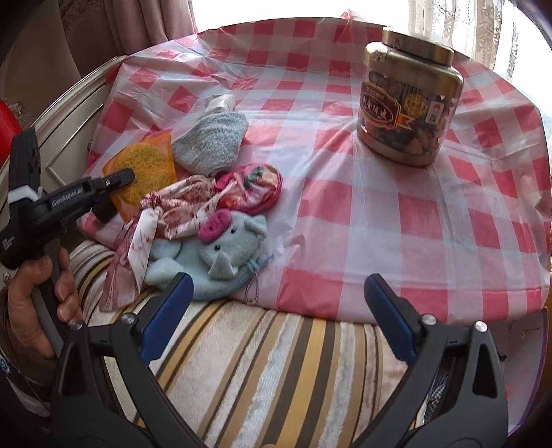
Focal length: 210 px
What depth would a depth sensor at the camera report for the point at 338,212 in m?
Answer:
The depth is 0.214 m.
Please report the distance between the lens and the point at 313,54. Report lengths in m.
Answer:
It's 0.434 m away.
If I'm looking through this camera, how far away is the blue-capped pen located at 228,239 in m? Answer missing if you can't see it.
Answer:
missing
How far are the striped towel located at 259,362 and the point at 174,231 from each other in m? Answer missing if you can't see it.
Answer:
The distance is about 0.144 m.
